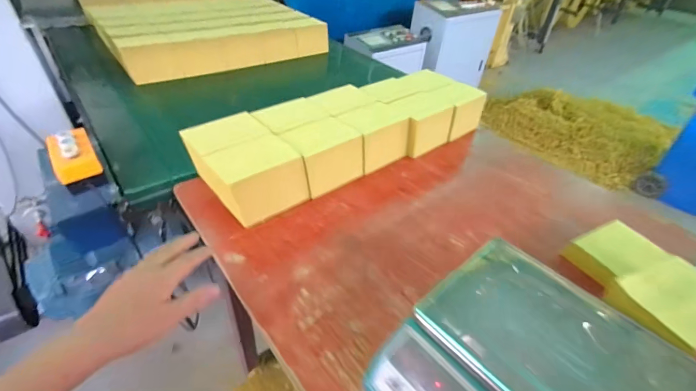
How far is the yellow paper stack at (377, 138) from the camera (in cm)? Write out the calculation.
Edges: (365, 105), (393, 162)
Real size ≈ 16.4 cm
Size in the image = √((393 - 365)² + (162 - 105)²) = 64 px
Focal length ≈ 340 px
Depth = focal length × real size / size in the image = 340 × 16.4 / 64 = 87.1 cm
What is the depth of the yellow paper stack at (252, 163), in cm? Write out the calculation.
Edges: (223, 117), (270, 218)
Real size ≈ 24.1 cm
Size in the image = √((270 - 223)² + (218 - 117)²) = 111 px
Depth = focal length × real size / size in the image = 340 × 24.1 / 111 = 73.8 cm
